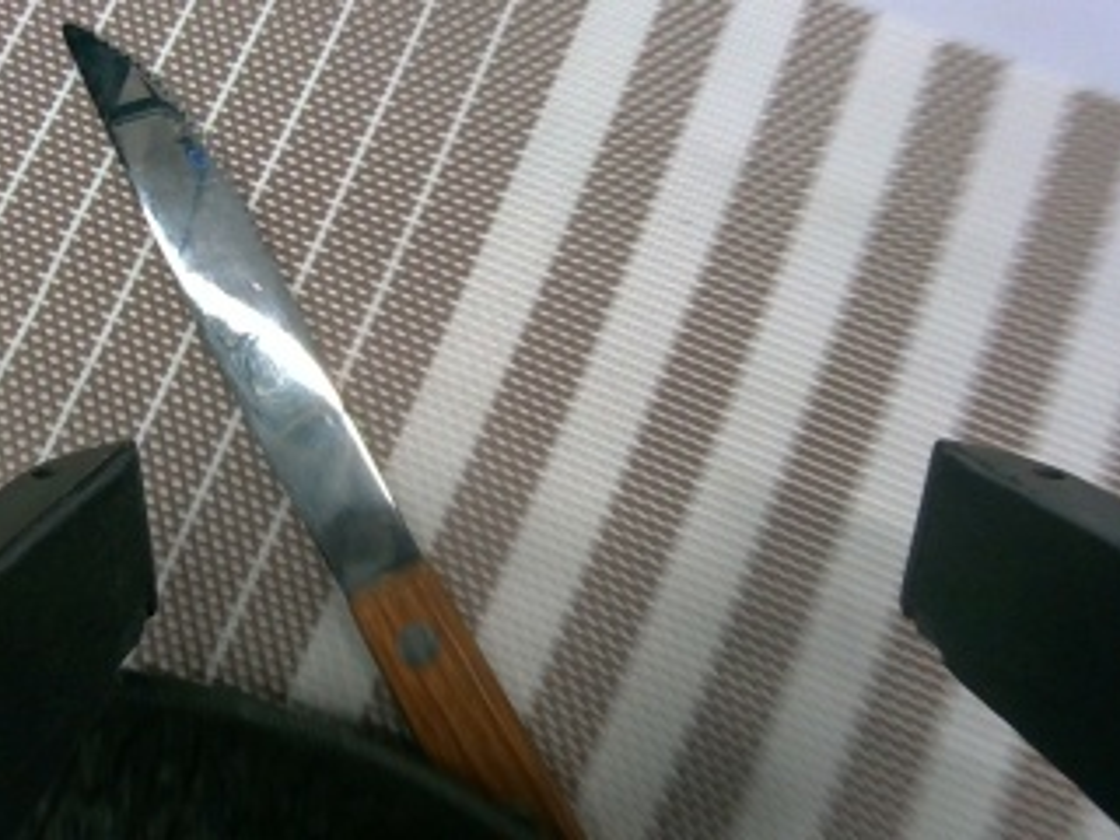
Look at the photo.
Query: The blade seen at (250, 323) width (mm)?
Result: The blade seen at (250, 323): about 15 mm.
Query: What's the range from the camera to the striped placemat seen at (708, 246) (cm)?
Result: 12.1 cm from the camera.
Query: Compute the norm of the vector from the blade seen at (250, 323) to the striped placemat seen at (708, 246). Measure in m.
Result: Estimated: 0.074 m.
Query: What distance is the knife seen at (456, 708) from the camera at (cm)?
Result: It's roughly 10.8 cm from the lens.
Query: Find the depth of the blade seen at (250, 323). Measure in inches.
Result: 4.7 in or so.
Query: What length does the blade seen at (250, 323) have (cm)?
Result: Somewhere around 9.8 cm.
